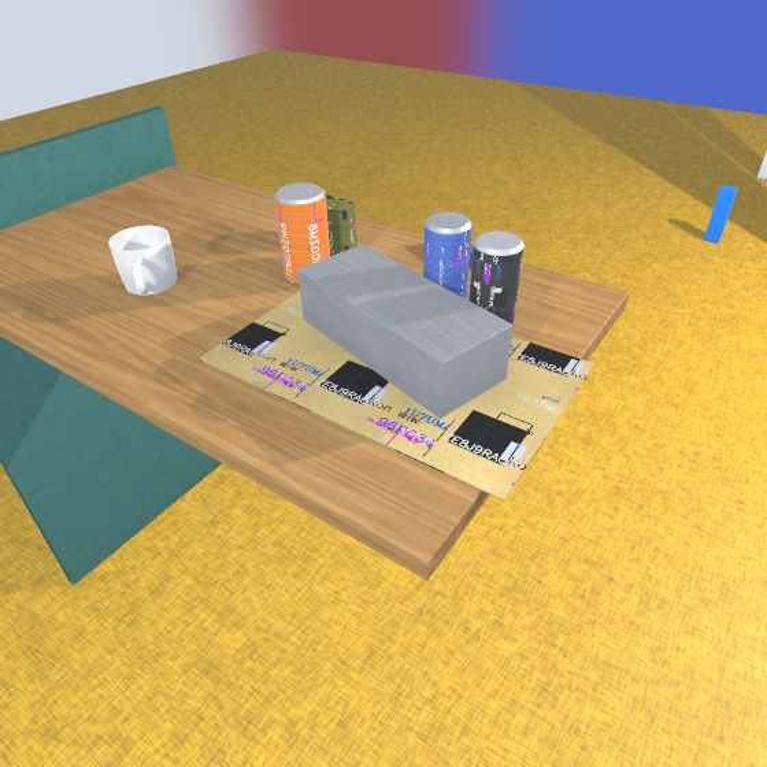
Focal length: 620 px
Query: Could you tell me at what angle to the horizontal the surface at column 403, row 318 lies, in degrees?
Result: 0°
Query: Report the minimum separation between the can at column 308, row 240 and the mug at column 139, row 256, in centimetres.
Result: 14.9 centimetres
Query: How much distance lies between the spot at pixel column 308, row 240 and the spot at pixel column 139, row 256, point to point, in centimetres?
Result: 22.2 centimetres
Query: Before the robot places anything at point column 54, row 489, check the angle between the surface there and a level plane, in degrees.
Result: 90°
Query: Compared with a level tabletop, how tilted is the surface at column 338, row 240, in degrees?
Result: 90°
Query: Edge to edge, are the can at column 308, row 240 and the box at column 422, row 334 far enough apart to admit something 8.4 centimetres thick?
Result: No
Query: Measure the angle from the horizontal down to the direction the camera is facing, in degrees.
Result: 39°
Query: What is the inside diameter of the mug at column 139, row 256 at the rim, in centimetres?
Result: 7.5 centimetres
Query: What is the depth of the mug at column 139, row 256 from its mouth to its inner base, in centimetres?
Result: 6.5 centimetres
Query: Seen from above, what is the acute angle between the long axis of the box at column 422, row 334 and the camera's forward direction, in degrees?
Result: 39°
